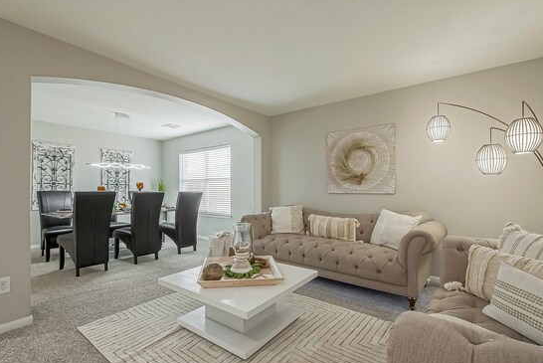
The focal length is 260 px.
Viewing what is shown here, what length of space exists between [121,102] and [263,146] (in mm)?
2316

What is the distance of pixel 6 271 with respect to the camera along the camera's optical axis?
2.01m

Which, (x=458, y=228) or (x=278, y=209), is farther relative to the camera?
(x=278, y=209)

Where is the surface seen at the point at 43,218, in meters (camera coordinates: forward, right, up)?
(4.21, -3.79, -0.61)

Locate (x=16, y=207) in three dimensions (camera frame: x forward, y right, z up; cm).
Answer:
(207, -209, -21)

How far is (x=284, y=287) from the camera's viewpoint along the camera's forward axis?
6.14ft

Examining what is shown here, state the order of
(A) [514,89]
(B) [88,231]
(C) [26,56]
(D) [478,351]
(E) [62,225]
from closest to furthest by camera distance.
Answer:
(D) [478,351] < (C) [26,56] < (A) [514,89] < (B) [88,231] < (E) [62,225]

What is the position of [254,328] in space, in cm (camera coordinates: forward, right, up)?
(197, -14, -112)

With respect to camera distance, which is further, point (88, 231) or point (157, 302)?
point (88, 231)

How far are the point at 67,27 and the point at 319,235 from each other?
3.42 m

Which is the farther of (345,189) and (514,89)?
(345,189)

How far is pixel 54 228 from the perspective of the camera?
4.10 meters

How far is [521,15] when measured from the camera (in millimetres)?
2021

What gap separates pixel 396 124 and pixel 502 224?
1.58 meters

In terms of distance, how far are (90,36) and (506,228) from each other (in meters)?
3.65

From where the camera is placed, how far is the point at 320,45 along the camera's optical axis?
2420 mm

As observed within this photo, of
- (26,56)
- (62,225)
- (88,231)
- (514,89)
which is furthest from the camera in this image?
(62,225)

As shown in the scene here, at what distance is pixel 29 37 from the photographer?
7.07ft

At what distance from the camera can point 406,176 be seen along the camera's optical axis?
340 cm

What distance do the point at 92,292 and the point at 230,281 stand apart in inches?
75.4

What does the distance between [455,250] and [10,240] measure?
345cm

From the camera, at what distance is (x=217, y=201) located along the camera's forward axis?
5.68 m

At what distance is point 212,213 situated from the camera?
5.73 metres
